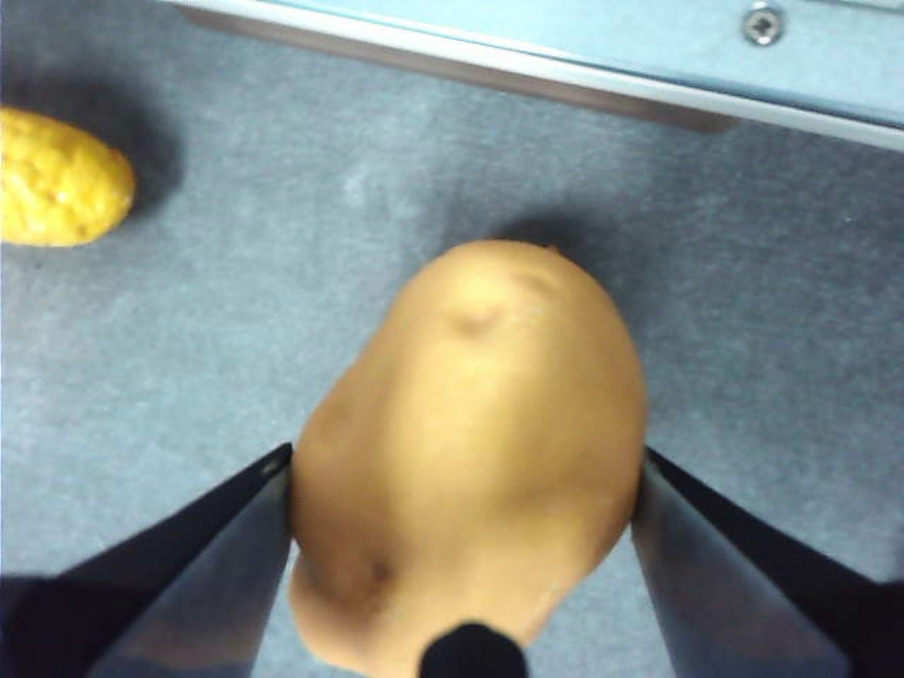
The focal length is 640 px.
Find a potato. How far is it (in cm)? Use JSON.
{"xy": [466, 466], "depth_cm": 9.4}
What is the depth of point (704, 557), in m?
0.099
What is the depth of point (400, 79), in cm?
16.1
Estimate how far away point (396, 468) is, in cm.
9.7
